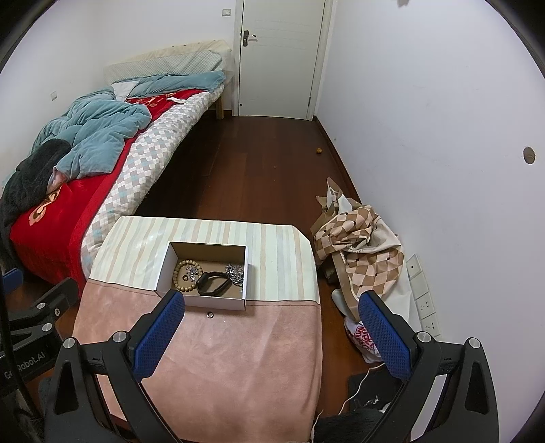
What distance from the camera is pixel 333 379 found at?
0.672 metres

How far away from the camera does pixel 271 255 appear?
1.679ft

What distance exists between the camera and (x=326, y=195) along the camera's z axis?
4.508 feet

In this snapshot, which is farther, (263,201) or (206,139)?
(206,139)

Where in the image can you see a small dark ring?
[210,315]

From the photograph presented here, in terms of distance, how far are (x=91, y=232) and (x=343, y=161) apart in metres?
1.609

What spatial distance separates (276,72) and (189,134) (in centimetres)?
113.1

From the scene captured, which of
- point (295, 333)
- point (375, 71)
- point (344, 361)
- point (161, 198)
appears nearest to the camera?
point (295, 333)

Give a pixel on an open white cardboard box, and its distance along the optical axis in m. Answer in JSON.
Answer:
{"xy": [201, 301], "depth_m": 0.379}

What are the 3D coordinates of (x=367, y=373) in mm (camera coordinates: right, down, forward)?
(401, 597, 663)

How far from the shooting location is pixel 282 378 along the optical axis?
33.5cm

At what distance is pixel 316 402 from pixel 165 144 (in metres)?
1.080

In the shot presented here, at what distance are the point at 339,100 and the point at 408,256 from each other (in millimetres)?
1412

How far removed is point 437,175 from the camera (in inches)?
22.71

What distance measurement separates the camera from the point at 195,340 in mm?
366

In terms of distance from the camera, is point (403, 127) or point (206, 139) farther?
point (206, 139)

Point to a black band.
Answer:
(213, 283)

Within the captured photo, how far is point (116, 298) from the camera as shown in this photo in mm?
390

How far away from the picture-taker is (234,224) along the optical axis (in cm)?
56.2

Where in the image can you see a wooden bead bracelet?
(182,272)

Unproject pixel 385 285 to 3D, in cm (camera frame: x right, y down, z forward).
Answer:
(43.8, 20.6, 70.4)
